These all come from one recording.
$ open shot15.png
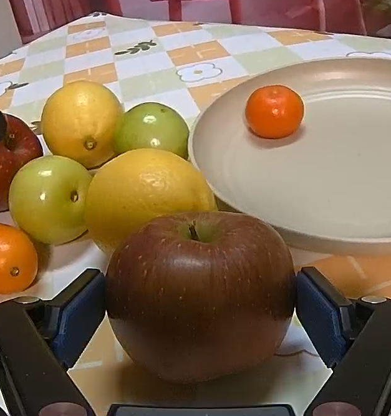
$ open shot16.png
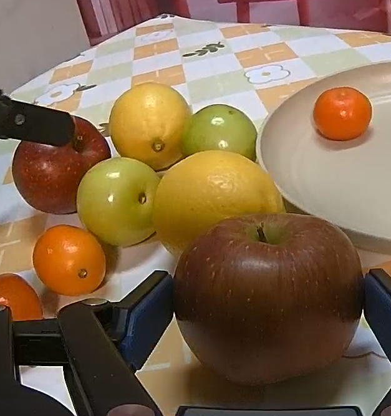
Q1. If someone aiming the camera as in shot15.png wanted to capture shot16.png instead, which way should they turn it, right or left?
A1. left

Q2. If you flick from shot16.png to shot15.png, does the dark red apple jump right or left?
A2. left

